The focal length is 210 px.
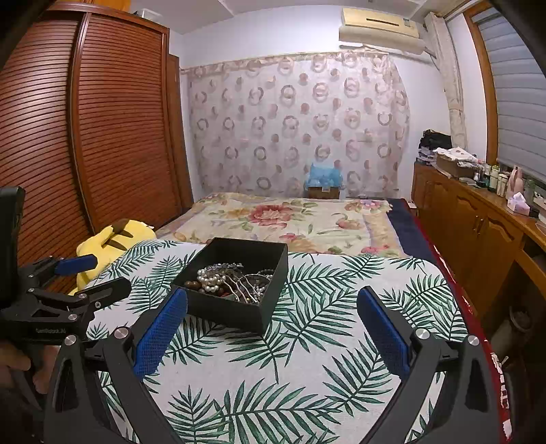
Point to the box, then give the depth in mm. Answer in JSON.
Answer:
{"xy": [235, 313], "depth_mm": 227}

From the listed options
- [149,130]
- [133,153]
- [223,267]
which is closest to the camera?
[223,267]

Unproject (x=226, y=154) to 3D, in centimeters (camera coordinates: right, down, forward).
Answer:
(-49.2, -82.4, 214.5)

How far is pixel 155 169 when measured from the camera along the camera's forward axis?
112.3 cm

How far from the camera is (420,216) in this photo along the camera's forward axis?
167.7 cm

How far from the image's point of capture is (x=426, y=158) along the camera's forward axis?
5.076ft

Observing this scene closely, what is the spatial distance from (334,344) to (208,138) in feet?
7.672

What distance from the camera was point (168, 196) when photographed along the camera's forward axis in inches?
50.33

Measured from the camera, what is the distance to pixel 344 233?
1019 millimetres

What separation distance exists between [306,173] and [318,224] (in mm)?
1112

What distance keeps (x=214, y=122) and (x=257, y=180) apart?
0.815 m

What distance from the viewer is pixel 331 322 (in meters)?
0.243

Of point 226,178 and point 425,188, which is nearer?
point 425,188

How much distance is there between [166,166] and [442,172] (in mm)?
2093

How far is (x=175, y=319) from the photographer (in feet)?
0.306

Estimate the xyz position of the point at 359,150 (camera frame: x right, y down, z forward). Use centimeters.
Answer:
(86.4, -79.5, 184.7)

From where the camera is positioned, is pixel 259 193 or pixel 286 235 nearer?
pixel 286 235

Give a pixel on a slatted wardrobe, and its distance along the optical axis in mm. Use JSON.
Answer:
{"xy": [119, 137], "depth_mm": 798}

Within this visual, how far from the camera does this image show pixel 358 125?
68.55 inches
